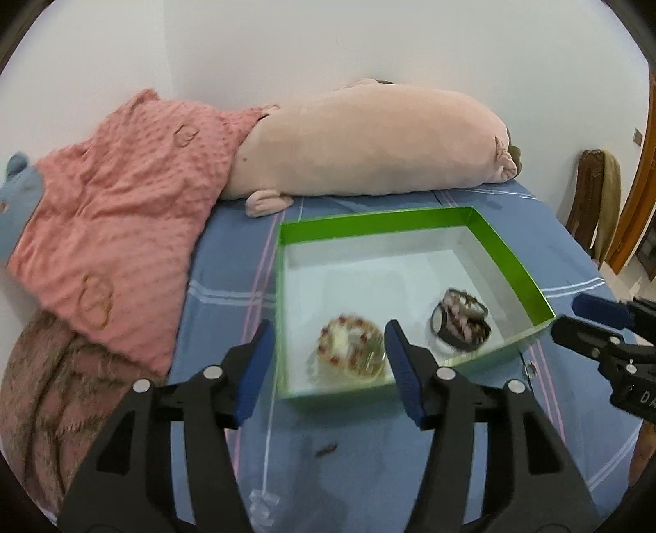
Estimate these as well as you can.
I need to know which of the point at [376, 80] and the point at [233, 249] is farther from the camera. point at [376, 80]
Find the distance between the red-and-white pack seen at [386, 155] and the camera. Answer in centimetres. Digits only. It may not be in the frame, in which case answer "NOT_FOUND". NOT_FOUND
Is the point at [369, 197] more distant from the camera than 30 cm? Yes
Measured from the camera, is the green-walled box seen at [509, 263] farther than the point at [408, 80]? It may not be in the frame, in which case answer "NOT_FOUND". No
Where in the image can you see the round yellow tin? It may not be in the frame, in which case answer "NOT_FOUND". NOT_FOUND
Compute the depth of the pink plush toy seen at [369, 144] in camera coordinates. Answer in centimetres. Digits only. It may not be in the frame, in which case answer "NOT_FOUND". 39.6
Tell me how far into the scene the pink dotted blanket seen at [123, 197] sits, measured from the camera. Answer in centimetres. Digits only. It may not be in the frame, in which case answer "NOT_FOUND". 26.2
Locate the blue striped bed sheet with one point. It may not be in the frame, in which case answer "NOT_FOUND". [230, 263]
